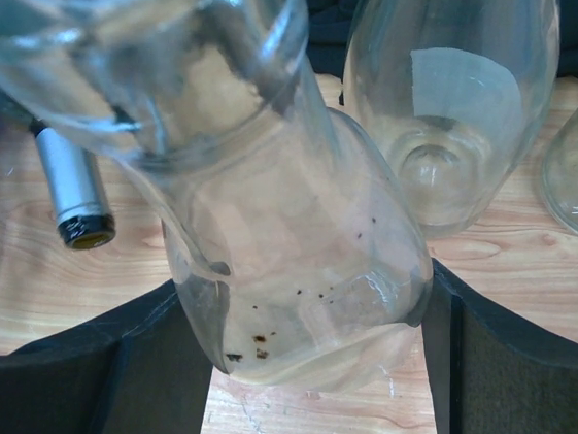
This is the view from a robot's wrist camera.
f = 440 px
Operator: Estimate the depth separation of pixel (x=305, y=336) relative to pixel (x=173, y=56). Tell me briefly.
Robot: Behind pixel (x=173, y=56), at a greater camera distance, sits pixel (x=305, y=336), by 3.7 centimeters.
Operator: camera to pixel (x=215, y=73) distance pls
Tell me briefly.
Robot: The distance between the lens and pixel (x=215, y=73) is 7.0 centimeters.
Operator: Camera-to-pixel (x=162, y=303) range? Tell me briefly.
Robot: The distance between the lens and pixel (x=162, y=303) is 10.5 centimeters.
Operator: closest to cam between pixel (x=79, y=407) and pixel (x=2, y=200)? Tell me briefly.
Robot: Of pixel (x=79, y=407) and pixel (x=2, y=200), nearest the camera position is pixel (x=79, y=407).
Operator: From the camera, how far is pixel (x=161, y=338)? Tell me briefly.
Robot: The distance between the lens and pixel (x=161, y=338) is 9.6 centimeters.
